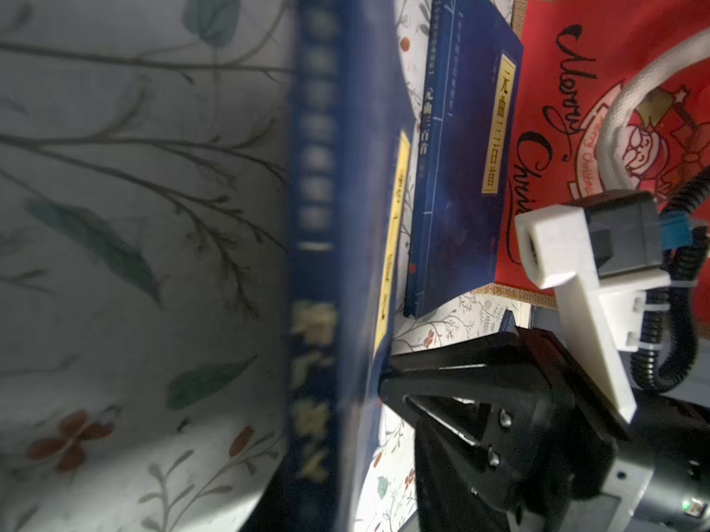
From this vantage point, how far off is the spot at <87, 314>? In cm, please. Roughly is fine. Roughly 8 centimetres
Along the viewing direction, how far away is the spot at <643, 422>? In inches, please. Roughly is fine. Roughly 5 inches
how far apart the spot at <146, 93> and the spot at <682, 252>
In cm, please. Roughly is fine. Roughly 21 centimetres
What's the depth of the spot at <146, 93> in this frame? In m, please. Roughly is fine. Roughly 0.08 metres
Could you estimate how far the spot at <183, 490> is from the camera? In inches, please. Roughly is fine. Roughly 4 inches
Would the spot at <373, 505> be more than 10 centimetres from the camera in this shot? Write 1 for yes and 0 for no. 1
